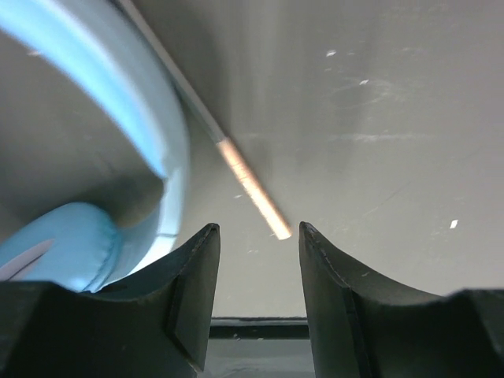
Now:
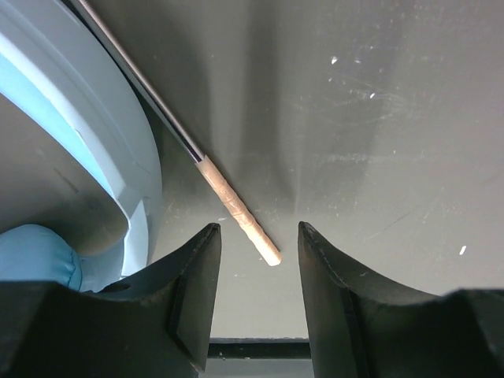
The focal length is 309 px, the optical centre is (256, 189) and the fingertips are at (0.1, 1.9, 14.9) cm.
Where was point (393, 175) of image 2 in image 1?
[387, 152]
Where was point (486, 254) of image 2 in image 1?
[476, 228]
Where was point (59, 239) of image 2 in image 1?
[102, 213]
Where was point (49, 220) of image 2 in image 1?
[92, 197]
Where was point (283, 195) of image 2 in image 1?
[293, 171]
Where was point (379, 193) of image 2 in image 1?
[375, 169]
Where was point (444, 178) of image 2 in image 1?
[432, 155]
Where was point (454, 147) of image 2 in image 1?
[438, 127]
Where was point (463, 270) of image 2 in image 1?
[456, 244]
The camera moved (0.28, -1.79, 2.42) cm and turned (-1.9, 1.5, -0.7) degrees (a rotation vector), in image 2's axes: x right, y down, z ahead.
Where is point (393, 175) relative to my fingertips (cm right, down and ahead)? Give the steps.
In image 1: (387, 152)
Lens distortion: small
Without the rotation = (387, 152) rotated by (1.9, -1.5, 0.7) degrees = (379, 144)
Shift in y = 144 - 175 = -31 px
Pixels from centre = 144 - 189 = -45 px
Depth = (focal length * move down - pixels from centre * move ahead) / shift = (309 * (-1.79) - (-45) * 2.42) / (-31) = (-553.11 - (-108.9)) / (-31) = -444.21 / (-31) = 14.3 cm
Right of the camera = (x - centre x) * depth / focal length = (393 - 256) * 14.3 / 309 = 6.3 cm
Down from the camera = (y - centre y) * depth / focal length = (175 - 189) * 14.3 / 309 = -0.6 cm
From the fingertips = (right, down, depth) - fingertips = (6.3, -0.6, 14.3) - (0.1, 1.9, 14.9) = (6.2, -2.5, -0.6) cm
If I closed now, would that point be between the fingertips? no
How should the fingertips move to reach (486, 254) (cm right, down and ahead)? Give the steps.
In image 1: (476, 228)
Lens distortion: small
Without the rotation = (476, 228) rotated by (1.9, -1.5, 0.7) degrees = (463, 220)
Shift in y = 220 - 254 = -34 px
Pixels from centre = 220 - 189 = 31 px
Depth = (focal length * move down - pixels from centre * move ahead) / shift = (309 * (-1.79) - 31 * 2.42) / (-34) = (-553.11 - 75.02) / (-34) = -628.13 / (-34) = 18.5 cm
Right of the camera ≈ 14.0 cm
Down from the camera ≈ 4.0 cm
From the fingertips = (right, down, depth) - fingertips = (14.0, 4.0, 18.5) - (0.1, 1.9, 14.9) = (13.9, 2.1, 3.6) cm
If I closed now, would that point be between the fingertips? no
